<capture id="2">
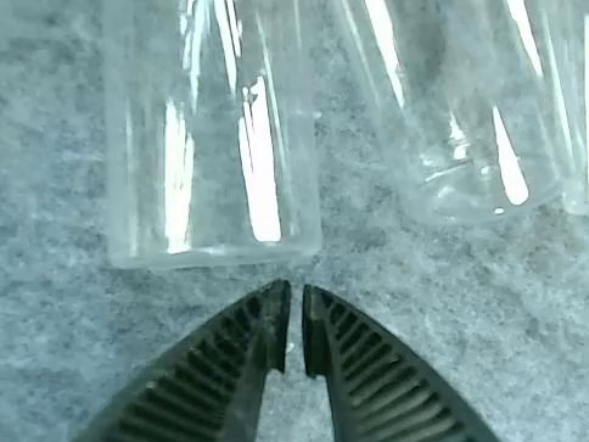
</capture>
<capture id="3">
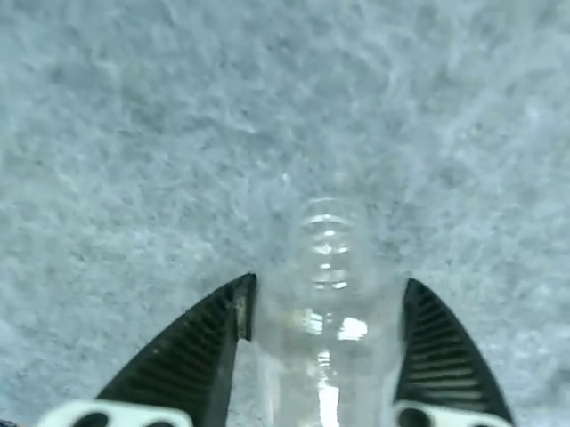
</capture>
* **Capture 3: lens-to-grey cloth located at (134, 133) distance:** 4 inches
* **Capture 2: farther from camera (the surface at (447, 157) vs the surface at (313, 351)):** the surface at (447, 157)
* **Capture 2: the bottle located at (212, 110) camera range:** 5 inches
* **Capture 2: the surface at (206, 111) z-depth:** 5 inches
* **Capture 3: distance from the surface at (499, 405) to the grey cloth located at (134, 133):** 4 inches
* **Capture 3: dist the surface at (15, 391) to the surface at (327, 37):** 8 inches
